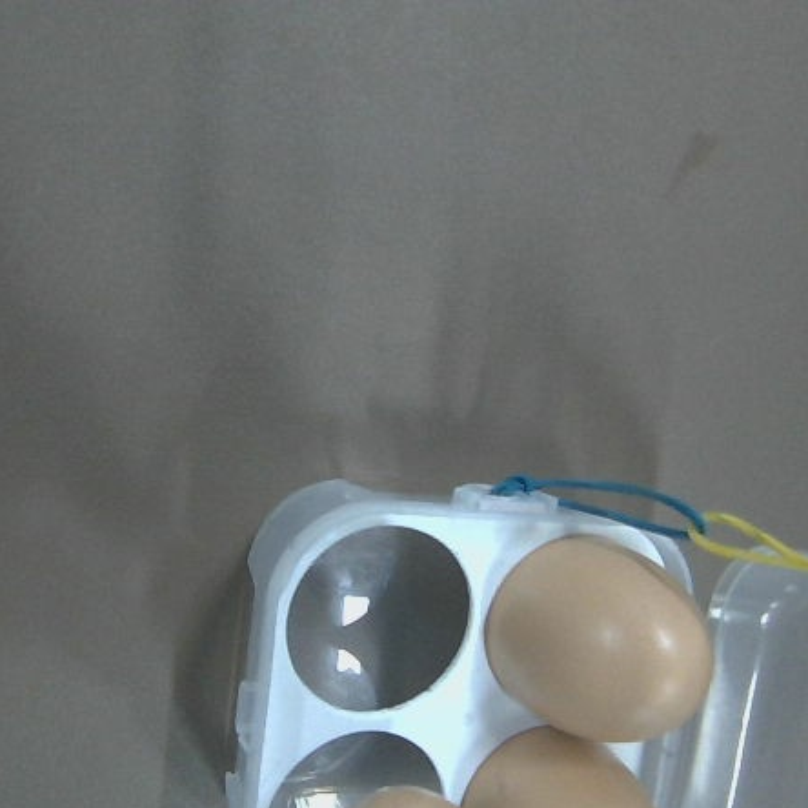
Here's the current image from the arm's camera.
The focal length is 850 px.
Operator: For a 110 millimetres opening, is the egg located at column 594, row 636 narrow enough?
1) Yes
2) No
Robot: 1)
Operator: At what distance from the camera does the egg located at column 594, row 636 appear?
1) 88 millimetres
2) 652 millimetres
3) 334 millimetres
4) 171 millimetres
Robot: 4)
